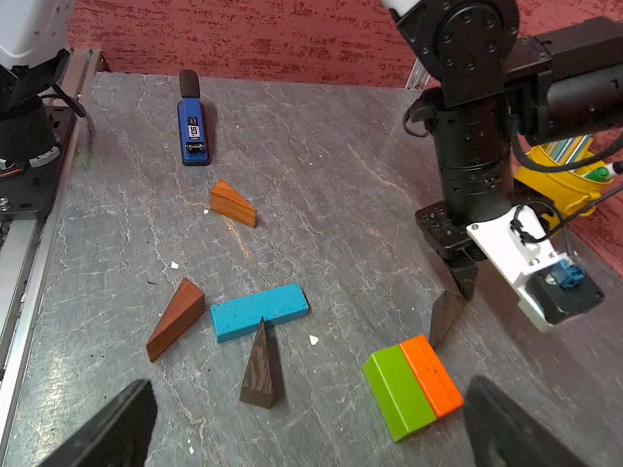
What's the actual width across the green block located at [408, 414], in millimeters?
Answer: Approximately 38 mm.
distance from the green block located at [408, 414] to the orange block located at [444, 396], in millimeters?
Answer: Approximately 37 mm.
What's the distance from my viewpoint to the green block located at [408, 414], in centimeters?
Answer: Approximately 25.9 cm.
